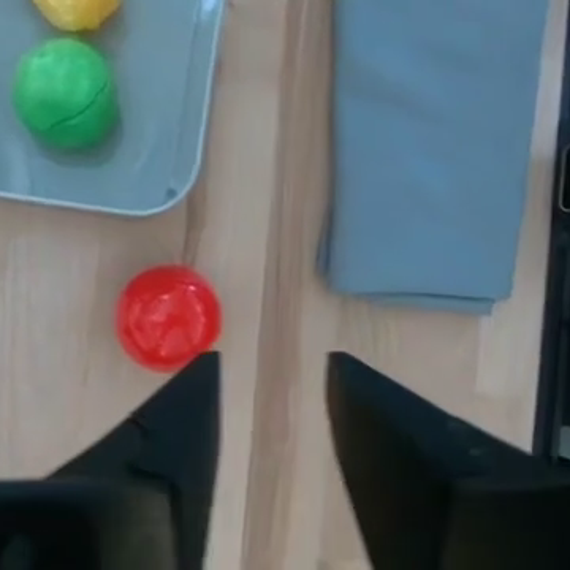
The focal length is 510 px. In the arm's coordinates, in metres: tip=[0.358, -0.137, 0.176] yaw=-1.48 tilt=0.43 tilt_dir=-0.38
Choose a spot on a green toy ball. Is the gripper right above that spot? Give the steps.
Green toy ball: pixel (65, 94)
Where the gripper would land: (196, 339)
Offset right in the picture ≈ -0.060 m
Offset up in the picture ≈ 0.112 m
Picture right, in the arm's axes = (cos(yaw), sin(yaw)) = (cos(-1.48), sin(-1.48)) = (0.091, -0.996)
Picture up, in the arm's axes = (-sin(yaw), cos(yaw)) = (0.996, 0.091)
Move = offset right × picture right + offset up × picture up = -0.060 × (0.091, -0.996) + 0.112 × (0.996, 0.091) = (0.106, 0.070) m
Goal = tip + move = (0.358, -0.137) + (0.106, 0.070) = (0.464, -0.067) m
Length of the move = √(0.106² + 0.070²) = 0.127 m
Lined up (within 0.02 m)? 0.127 ≥ 0.02, so no
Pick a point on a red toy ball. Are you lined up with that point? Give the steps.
Red toy ball: pixel (168, 315)
Where the gripper would land: (196, 339)
Offset right in the picture ≈ -0.013 m
Offset up in the picture ≈ 0.011 m
Picture right, in the arm's axes = (cos(yaw), sin(yaw)) = (cos(-1.48), sin(-1.48)) = (0.091, -0.996)
Picture up, in the arm's axes = (-sin(yaw), cos(yaw)) = (0.996, 0.091)
Move = offset right × picture right + offset up × picture up = -0.013 × (0.091, -0.996) + 0.011 × (0.996, 0.091) = (0.010, 0.014) m
Goal = tip + move = (0.358, -0.137) + (0.010, 0.014) = (0.368, -0.123) m
Length of the move = √(0.010² + 0.014²) = 0.017 m
Lined up (within 0.02 m)? 0.017 < 0.02, so yes
